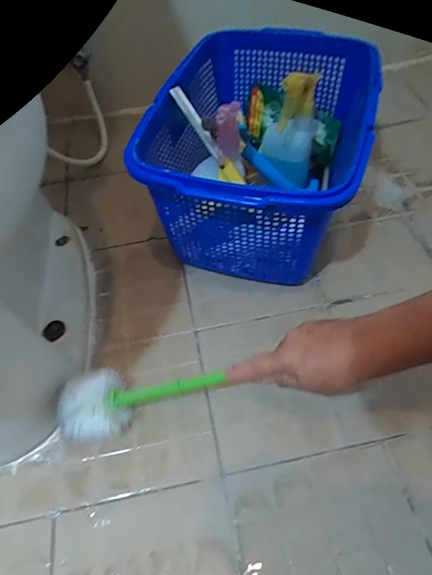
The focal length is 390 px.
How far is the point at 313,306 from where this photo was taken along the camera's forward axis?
1.946 feet

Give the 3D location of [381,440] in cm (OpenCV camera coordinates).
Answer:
(20.4, 18.9, 48.2)

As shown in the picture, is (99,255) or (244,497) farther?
(99,255)

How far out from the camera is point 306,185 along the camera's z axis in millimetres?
710

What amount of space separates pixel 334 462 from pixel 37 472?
14.11 inches

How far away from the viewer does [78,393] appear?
18.39 inches

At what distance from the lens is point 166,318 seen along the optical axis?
0.599m

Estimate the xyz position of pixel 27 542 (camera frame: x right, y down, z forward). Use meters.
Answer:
(-0.212, 0.288, 0.440)

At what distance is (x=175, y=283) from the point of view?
63.7 cm

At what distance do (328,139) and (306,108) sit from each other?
0.337ft

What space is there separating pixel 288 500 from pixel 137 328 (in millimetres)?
308

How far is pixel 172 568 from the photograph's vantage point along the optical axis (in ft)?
1.367

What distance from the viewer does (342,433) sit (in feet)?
1.620

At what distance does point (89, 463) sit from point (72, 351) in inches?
5.85

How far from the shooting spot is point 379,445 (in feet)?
1.567

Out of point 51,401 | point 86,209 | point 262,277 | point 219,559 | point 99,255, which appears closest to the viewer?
point 219,559

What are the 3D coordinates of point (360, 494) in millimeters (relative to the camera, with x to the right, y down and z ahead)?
(165, 237, 446)

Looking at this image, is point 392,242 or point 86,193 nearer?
point 392,242

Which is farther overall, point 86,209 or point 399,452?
point 86,209

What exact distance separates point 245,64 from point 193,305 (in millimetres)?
459

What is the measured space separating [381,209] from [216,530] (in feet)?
1.921

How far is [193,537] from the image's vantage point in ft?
1.409

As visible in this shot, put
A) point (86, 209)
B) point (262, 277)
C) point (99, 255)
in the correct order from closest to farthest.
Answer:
point (262, 277)
point (99, 255)
point (86, 209)
